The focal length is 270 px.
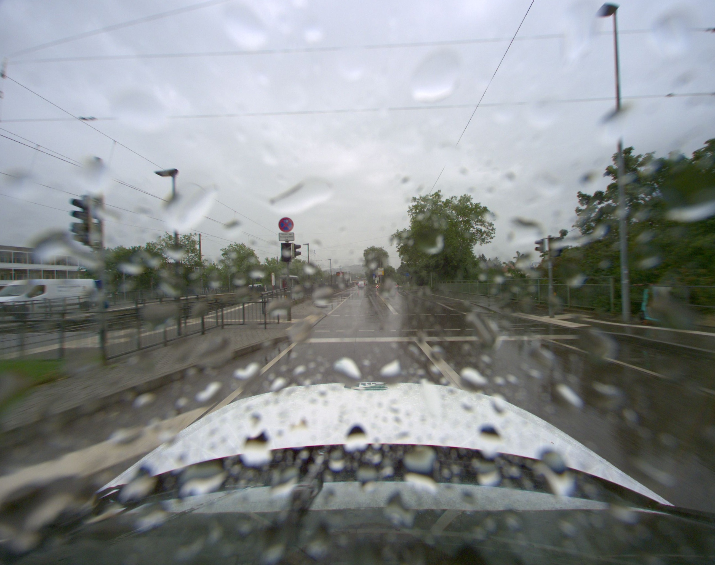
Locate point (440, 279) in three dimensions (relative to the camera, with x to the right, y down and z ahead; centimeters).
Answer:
(1161, -19, 3990)

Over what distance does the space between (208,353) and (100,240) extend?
4372mm

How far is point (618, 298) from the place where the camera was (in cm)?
956

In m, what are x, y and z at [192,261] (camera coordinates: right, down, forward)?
(-30.30, -3.31, 47.57)

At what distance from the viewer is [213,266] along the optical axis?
56.6 meters

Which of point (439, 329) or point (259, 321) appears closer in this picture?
point (439, 329)

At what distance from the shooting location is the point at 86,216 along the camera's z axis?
20.7ft

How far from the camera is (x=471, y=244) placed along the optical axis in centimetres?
3380

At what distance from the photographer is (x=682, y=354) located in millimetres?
5358

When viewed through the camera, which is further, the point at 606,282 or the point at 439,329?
the point at 606,282

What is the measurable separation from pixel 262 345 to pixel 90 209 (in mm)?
5124

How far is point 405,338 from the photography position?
7230 mm

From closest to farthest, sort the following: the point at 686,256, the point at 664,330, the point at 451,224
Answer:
the point at 664,330
the point at 686,256
the point at 451,224

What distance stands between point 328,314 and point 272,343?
5.95 metres

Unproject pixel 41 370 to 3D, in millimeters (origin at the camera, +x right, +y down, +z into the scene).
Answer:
(-4856, 1329, 4046)

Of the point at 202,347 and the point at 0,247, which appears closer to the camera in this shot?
the point at 202,347

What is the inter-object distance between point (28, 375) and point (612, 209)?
24432mm

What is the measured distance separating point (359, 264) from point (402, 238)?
19753 millimetres

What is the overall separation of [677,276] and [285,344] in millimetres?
12207

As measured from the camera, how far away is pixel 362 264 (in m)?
57.0

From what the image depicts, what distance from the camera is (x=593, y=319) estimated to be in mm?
9481

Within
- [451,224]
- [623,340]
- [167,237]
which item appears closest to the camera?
[623,340]

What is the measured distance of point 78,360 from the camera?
14.9 ft
